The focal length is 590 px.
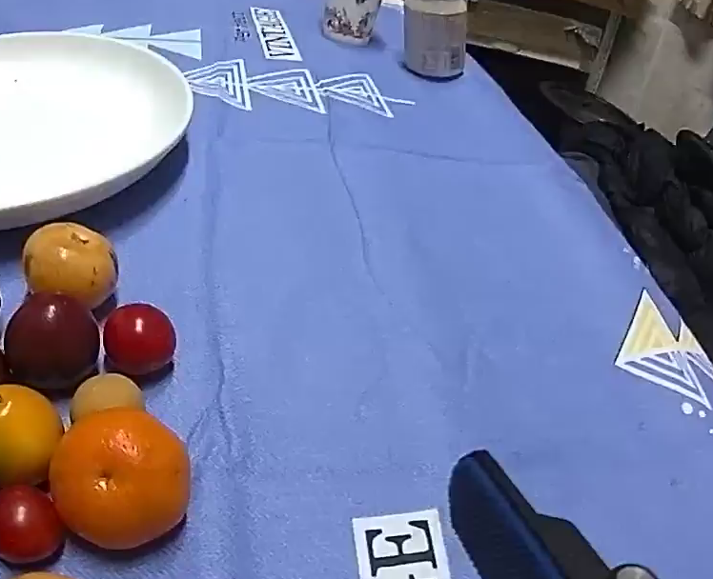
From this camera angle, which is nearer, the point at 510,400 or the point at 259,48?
the point at 510,400

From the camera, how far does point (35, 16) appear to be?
522 millimetres

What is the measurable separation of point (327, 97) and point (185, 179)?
0.607 feet

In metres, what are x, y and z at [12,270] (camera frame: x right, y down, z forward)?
(-0.170, -0.010, 0.256)

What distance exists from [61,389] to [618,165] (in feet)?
4.252

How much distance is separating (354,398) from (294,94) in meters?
0.308

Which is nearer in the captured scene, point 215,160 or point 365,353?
point 365,353

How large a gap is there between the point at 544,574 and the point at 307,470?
15.6 centimetres

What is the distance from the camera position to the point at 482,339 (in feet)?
1.001

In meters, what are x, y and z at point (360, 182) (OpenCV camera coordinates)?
(0.004, -0.071, 0.390)

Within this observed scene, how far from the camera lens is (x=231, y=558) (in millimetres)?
186

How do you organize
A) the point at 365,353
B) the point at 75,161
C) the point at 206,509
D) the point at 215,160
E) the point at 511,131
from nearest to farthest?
the point at 206,509
the point at 365,353
the point at 75,161
the point at 215,160
the point at 511,131

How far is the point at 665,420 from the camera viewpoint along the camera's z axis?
11.55 inches

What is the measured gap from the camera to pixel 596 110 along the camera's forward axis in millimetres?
1511

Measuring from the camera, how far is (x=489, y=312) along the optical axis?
12.71 inches

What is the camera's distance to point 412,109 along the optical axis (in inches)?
19.83

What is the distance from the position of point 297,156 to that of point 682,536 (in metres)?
0.334

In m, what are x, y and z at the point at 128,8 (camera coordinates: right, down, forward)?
(-0.244, -0.327, 0.577)

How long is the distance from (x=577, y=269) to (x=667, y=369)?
3.67 inches

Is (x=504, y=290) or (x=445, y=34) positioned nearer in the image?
(x=504, y=290)

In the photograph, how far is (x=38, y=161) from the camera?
1.045 feet

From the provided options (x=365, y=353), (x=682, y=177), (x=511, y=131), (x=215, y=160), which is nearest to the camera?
(x=365, y=353)

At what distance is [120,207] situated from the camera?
0.313m
